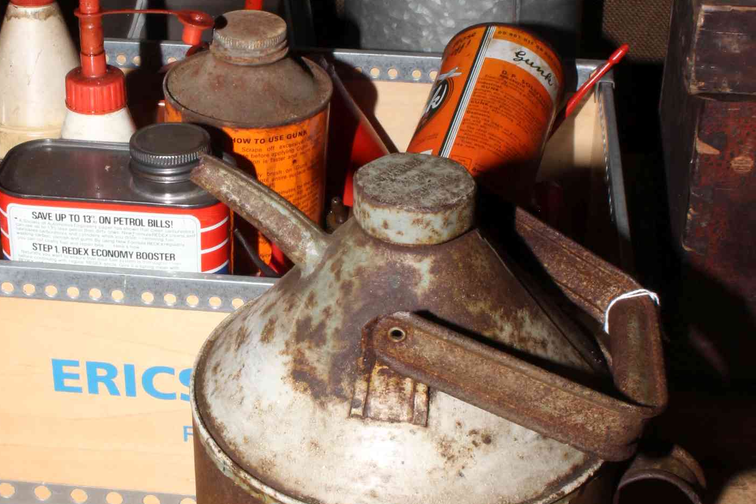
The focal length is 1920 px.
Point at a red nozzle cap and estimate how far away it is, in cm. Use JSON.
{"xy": [94, 66], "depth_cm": 102.8}
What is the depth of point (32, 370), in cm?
100.6
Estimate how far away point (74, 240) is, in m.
0.974
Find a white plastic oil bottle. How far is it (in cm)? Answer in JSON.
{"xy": [26, 20], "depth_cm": 107.5}
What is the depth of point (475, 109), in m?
1.057
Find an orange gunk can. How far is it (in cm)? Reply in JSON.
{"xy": [493, 105], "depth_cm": 105.9}
